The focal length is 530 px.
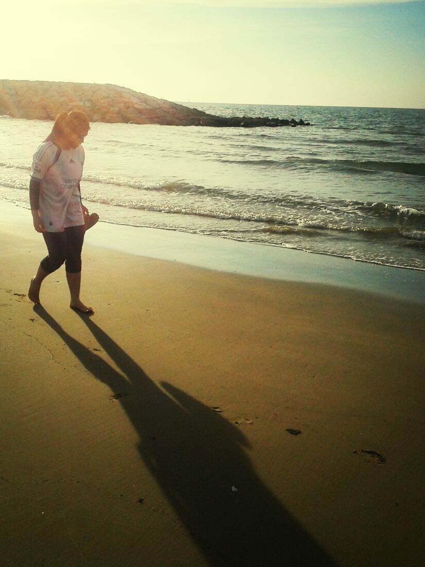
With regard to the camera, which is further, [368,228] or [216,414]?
[368,228]

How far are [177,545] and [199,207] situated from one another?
9.29m

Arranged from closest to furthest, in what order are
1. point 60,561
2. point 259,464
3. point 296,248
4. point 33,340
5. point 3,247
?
point 60,561, point 259,464, point 33,340, point 3,247, point 296,248

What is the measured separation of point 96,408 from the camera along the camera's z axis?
3245 millimetres

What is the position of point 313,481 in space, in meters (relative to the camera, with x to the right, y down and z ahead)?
(0.51, 1.00, 2.68)

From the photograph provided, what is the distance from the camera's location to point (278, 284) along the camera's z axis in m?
6.11

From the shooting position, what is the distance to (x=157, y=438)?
2.99m

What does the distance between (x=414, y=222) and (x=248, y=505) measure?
9046 millimetres

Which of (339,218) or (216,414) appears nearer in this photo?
(216,414)

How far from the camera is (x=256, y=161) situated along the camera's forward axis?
2068cm

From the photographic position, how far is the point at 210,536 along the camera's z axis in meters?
2.28

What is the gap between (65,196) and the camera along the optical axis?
4.69 meters

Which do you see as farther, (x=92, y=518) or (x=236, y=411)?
(x=236, y=411)

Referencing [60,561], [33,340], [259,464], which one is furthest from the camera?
[33,340]

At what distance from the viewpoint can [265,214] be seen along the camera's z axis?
1051 centimetres

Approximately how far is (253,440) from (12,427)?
53.5 inches

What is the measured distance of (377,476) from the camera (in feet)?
8.97

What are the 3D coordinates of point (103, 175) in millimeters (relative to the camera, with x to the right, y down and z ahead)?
(-3135, -3113, 15255)

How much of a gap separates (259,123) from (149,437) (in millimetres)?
56577

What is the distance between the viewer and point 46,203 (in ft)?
15.3

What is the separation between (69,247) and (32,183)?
2.12 feet

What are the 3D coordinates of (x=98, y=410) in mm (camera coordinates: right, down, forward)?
(-694, 776, 3222)

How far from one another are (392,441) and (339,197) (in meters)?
10.5
